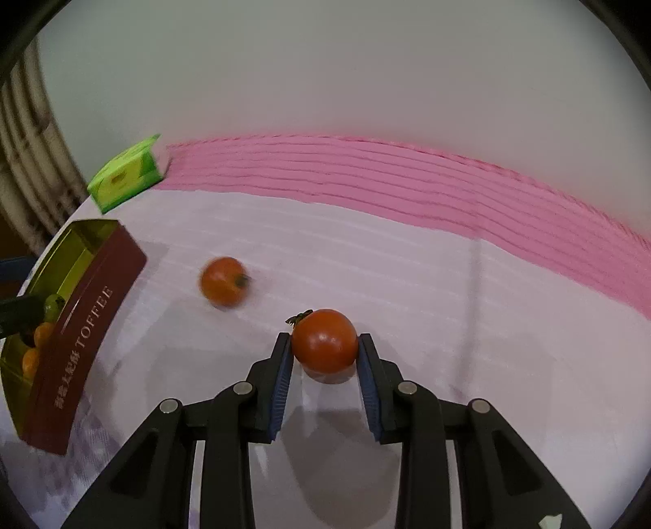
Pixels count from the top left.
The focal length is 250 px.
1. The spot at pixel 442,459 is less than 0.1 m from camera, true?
Yep
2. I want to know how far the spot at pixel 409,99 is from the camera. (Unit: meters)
0.230 m
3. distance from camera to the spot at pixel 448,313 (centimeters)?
14.3 cm
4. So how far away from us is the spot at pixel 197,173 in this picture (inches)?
11.7 in
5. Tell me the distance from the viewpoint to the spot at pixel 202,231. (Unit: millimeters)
215 mm
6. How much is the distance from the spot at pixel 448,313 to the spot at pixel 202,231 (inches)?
8.5 in
